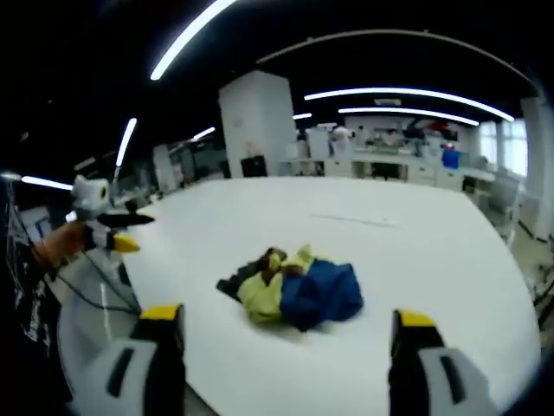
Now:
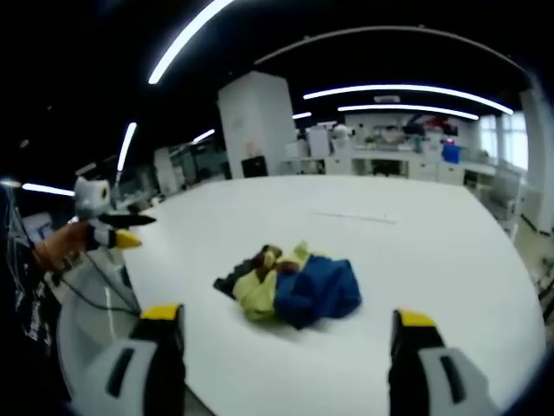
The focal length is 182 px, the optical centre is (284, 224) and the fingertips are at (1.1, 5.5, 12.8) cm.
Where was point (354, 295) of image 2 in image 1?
[357, 298]
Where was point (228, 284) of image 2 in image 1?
[231, 286]
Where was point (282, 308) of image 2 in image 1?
[287, 310]
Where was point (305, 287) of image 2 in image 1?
[309, 290]
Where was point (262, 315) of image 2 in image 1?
[267, 318]
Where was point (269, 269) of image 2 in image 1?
[274, 272]
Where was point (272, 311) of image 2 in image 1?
[278, 314]
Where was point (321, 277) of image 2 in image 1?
[325, 281]
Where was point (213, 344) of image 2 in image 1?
[216, 346]
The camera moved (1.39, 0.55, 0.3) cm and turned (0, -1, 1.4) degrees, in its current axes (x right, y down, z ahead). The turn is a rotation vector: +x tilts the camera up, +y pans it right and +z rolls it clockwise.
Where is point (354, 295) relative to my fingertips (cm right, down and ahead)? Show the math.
Same point in image 1: (357, 298)
Lens distortion: too large to triangulate
Estimated depth ≈ 25.1 cm
Right of the camera ≈ 10.8 cm
Down from the camera ≈ 10.8 cm
Offset = (right, down, depth) - fingertips = (10.8, 10.8, 25.1) - (1.1, 5.5, 12.8) = (9.7, 5.3, 12.3) cm
Between the fingers? no
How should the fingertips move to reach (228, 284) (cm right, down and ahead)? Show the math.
Same point in image 1: (231, 286)
Lens distortion: small
Without the rotation = (231, 286) rotated by (0, 1, -1.4) degrees = (236, 287)
Shift in x = 236 - 228 = 8 px, too small to triangulate
Estimated depth ≈ 33.5 cm
Right of the camera ≈ -11.2 cm
Down from the camera ≈ 11.9 cm
Offset = (right, down, depth) - fingertips = (-11.2, 11.9, 33.5) - (1.1, 5.5, 12.8) = (-12.3, 6.4, 20.7) cm
Between the fingers? no
